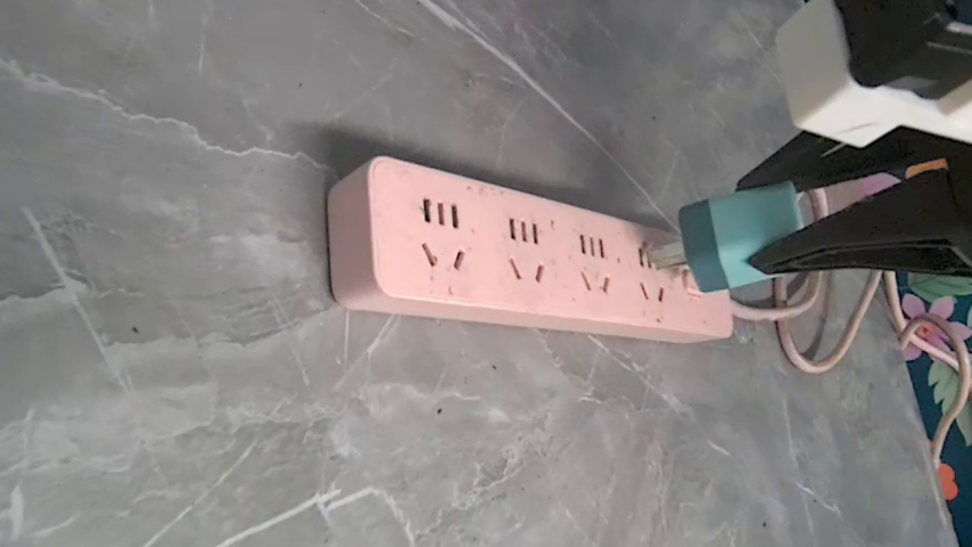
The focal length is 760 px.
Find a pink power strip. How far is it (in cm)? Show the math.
Pixel: (444, 245)
Edges: (524, 325), (536, 197)
Apparent size = √((536 - 524)² + (325 - 197)²) = 129 px
Real size ≈ 4.8 cm
Distance = focal length × real size / apparent size = 760 × 4.8 / 129 = 28.3 cm
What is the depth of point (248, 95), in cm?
25.1
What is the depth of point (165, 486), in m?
0.210
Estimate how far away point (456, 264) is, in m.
0.261
